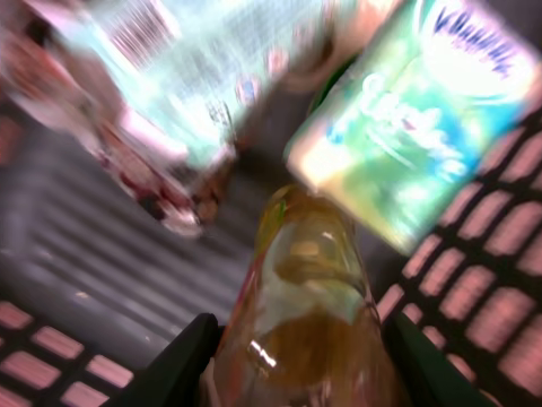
camera-nearest of the point at x=209, y=262 and the point at x=204, y=71: the point at x=204, y=71
the point at x=430, y=77 distance from lens: 166 millimetres
the point at x=158, y=188 range from camera: 212 millimetres
Distance (the point at x=395, y=208, the point at x=204, y=71): 111 millimetres
the point at x=395, y=208 camera distance: 179 millimetres
Euclidean the point at x=113, y=103–the point at x=158, y=188: 51 millimetres
Euclidean the point at x=430, y=77–the point at x=540, y=128: 66 millimetres
